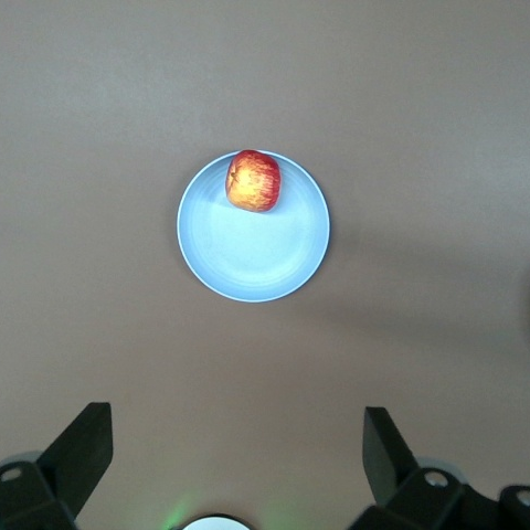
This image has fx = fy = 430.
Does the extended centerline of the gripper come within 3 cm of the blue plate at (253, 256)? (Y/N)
N
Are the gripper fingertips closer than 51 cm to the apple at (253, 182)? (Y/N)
Y
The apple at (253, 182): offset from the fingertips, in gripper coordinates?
left by 0.4 cm, up by 13.5 cm, forward by 35.9 cm
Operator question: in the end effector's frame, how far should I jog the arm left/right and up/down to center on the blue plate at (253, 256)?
left by 0.6 cm, up by 4.3 cm
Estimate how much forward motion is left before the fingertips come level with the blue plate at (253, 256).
43.3 cm
